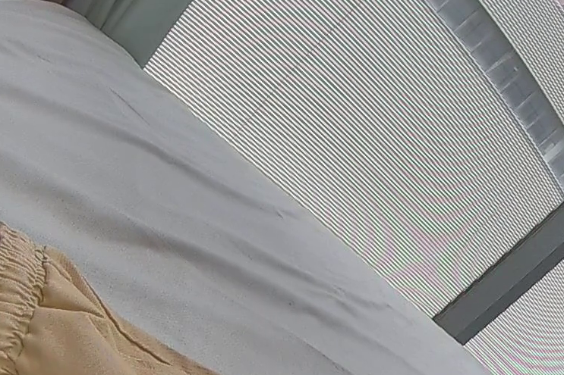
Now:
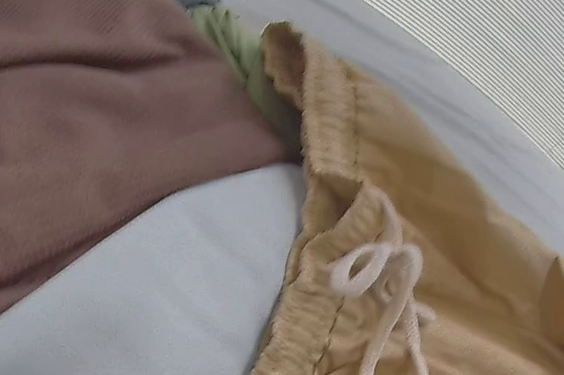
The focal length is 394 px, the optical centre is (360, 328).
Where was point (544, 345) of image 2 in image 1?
out of view
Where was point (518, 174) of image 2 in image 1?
[361, 341]
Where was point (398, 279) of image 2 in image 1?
out of view
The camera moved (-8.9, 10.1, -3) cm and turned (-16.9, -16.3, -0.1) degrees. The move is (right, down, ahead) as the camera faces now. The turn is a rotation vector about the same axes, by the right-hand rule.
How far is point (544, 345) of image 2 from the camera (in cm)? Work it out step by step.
Match in image 1: out of view, so can't triangulate
Depth ≈ 29.1 cm
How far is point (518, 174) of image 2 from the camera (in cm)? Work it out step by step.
Match in image 1: (361, 341)
Lens distortion: too large to triangulate
Depth ≈ 61.8 cm
